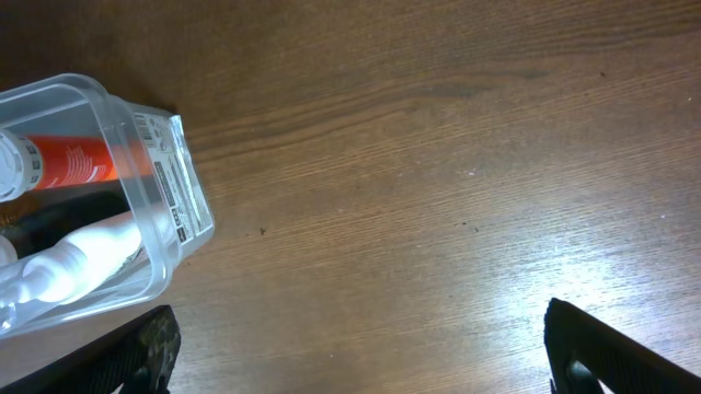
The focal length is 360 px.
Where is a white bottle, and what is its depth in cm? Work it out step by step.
Position in the image: (67, 269)
Edges: (58, 241), (89, 291)
Size in the image = sqrt((89 - 58)**2 + (291 - 241)**2) = 59 px
Real size ~ 3.2 cm
Depth = focal length * real size / size in the image = 360 * 3.2 / 59 = 19.5 cm
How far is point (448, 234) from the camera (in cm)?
28.9
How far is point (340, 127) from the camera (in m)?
0.280
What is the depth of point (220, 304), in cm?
31.2
